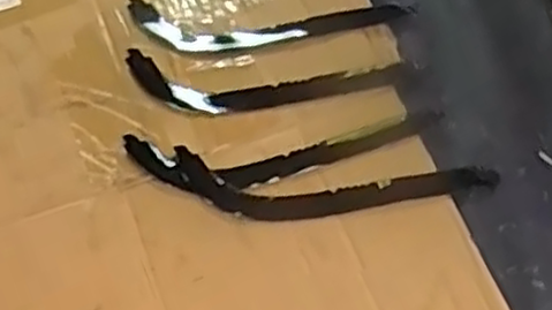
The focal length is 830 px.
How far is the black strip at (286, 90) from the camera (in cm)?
58.7
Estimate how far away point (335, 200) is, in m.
0.55
